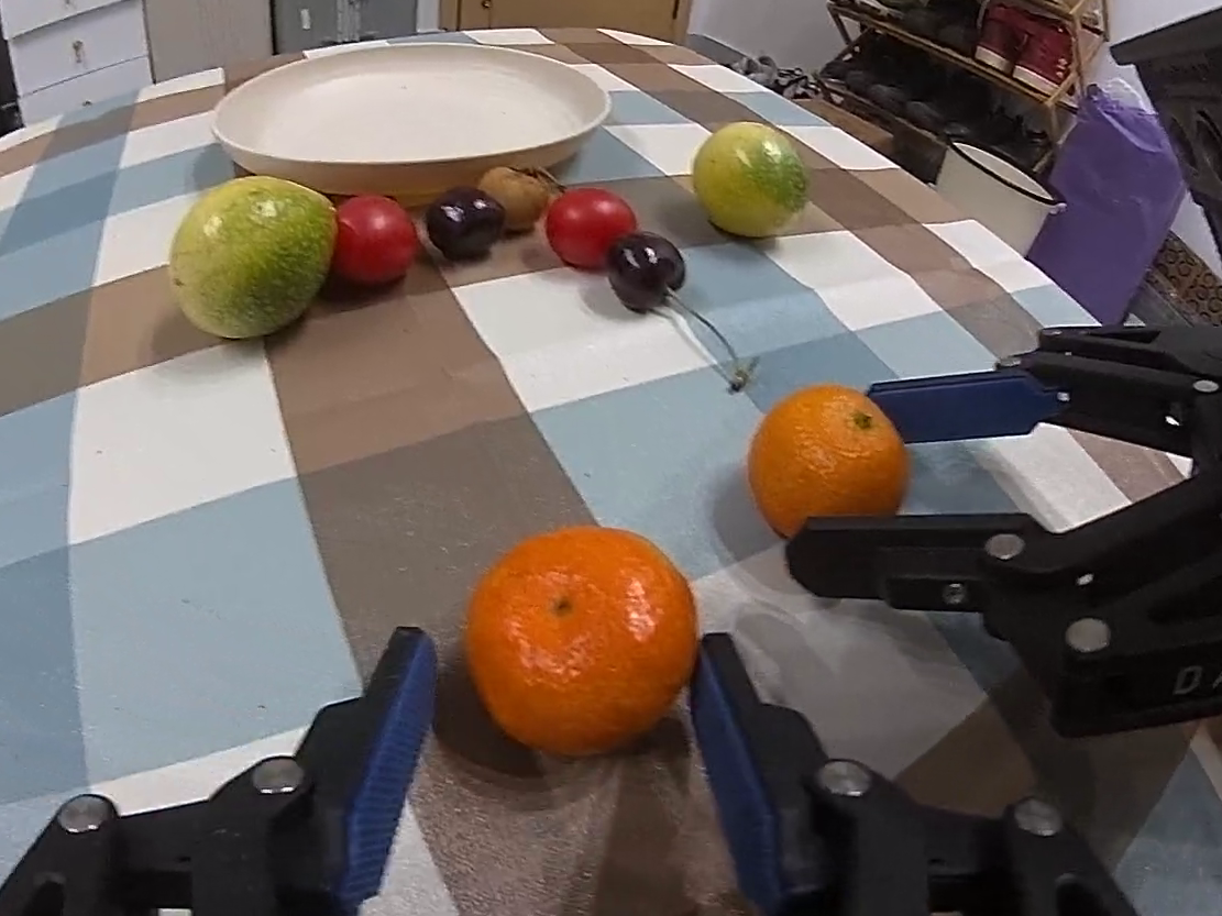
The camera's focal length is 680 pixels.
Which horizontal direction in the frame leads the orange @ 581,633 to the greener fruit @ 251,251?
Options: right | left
left
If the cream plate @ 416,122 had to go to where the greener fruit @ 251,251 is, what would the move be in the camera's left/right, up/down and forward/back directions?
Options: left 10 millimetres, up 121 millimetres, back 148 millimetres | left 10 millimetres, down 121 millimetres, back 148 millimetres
left 10 millimetres, down 121 millimetres, back 148 millimetres
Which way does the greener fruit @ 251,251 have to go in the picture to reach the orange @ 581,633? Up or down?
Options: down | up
down
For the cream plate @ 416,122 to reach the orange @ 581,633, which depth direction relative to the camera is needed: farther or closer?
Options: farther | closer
closer
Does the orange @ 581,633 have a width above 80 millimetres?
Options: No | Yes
No
